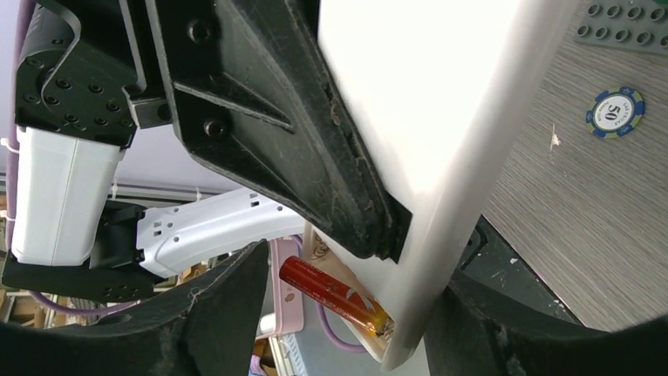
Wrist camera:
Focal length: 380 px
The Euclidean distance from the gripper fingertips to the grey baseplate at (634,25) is 29.6 cm.
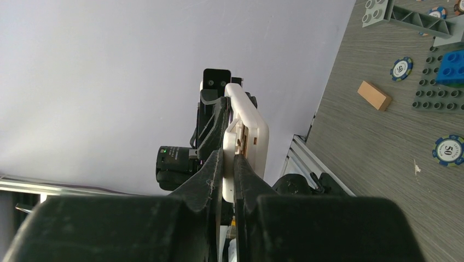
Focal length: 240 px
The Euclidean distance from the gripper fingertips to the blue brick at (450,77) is 28.3 cm.
